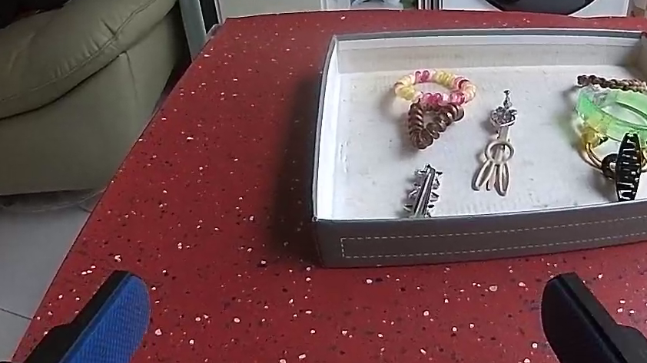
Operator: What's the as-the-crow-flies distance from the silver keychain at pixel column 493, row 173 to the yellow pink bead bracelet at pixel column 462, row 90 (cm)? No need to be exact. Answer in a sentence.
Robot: The straight-line distance between the silver keychain at pixel column 493, row 173 and the yellow pink bead bracelet at pixel column 462, row 90 is 9 centimetres.
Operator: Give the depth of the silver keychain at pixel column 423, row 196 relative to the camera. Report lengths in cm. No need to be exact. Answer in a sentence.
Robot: In this image, the depth of the silver keychain at pixel column 423, row 196 is roughly 27 centimetres.
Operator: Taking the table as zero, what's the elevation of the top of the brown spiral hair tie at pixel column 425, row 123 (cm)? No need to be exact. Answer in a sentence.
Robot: Measured up from the table, the highest point of the brown spiral hair tie at pixel column 425, row 123 is at 2 centimetres.
